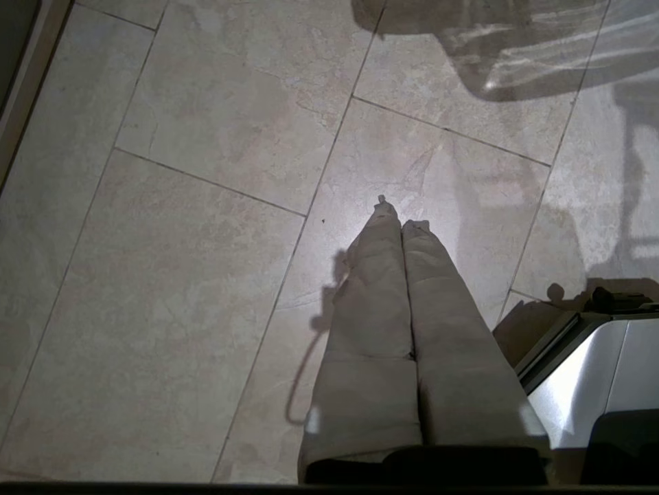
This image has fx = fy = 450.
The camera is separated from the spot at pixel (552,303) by 678mm.
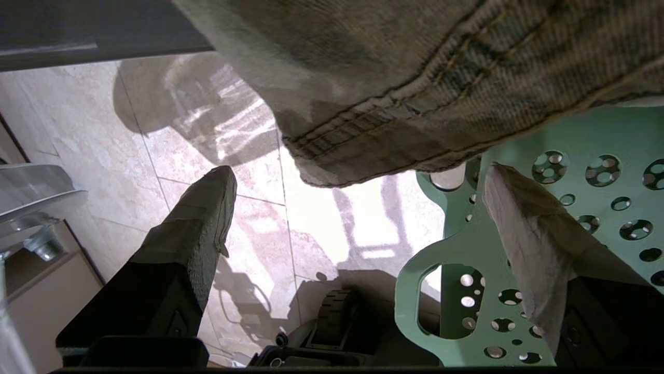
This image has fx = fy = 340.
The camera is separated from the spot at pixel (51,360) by 1093mm.
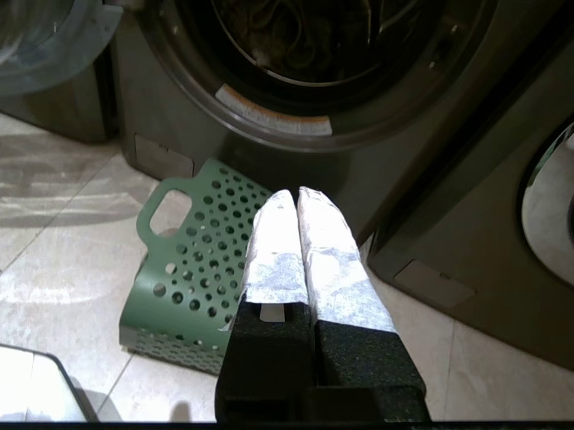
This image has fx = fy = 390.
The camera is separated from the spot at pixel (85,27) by 625mm.
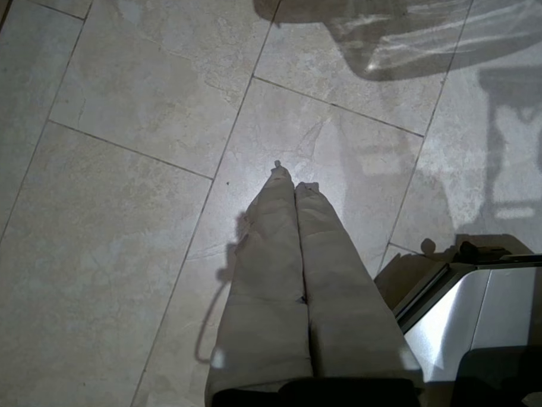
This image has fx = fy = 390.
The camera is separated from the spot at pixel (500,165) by 722mm.
